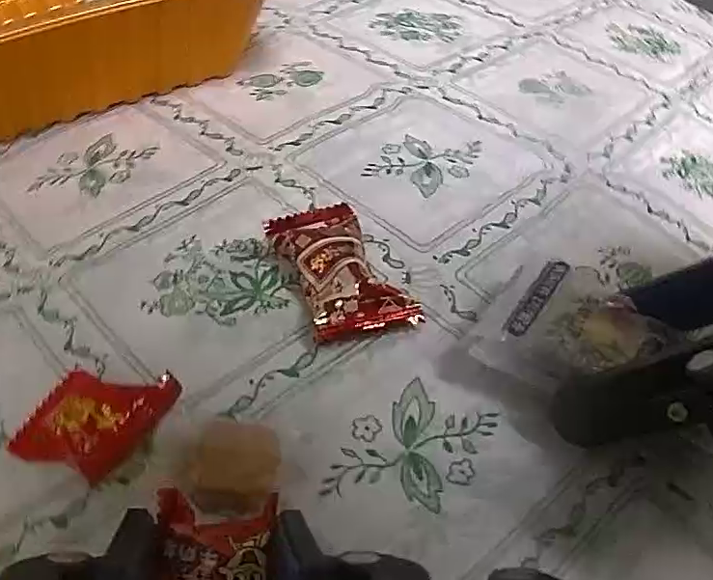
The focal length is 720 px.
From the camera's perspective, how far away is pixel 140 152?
28.4cm

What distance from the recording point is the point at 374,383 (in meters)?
0.208

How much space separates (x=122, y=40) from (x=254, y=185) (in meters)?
0.085

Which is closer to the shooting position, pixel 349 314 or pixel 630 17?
pixel 349 314

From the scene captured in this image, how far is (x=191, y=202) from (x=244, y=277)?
4.6cm

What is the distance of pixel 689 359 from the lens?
157 mm

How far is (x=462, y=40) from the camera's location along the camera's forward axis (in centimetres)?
36.9

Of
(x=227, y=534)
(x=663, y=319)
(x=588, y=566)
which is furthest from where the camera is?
(x=663, y=319)

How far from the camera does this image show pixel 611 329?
0.195m

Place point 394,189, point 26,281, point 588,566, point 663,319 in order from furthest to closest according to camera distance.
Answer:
point 394,189 → point 26,281 → point 663,319 → point 588,566

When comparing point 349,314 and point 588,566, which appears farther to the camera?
point 349,314

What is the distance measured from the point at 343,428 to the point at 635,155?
0.193 meters

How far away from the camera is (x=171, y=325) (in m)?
0.219

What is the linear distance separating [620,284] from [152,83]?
21.4 cm

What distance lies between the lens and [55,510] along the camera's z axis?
17.0 cm

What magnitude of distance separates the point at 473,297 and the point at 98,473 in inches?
5.07

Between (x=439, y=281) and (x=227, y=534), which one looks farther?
(x=439, y=281)

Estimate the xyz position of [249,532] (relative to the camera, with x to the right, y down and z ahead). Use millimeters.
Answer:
(-21, 50, 142)

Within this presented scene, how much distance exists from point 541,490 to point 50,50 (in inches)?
9.27

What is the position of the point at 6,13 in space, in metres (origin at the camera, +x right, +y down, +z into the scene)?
(-0.202, -0.173, 0.376)

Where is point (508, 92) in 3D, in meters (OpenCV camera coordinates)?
(0.075, -0.094, 0.331)

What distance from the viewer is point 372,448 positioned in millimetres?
192

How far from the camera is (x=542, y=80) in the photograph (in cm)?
34.2
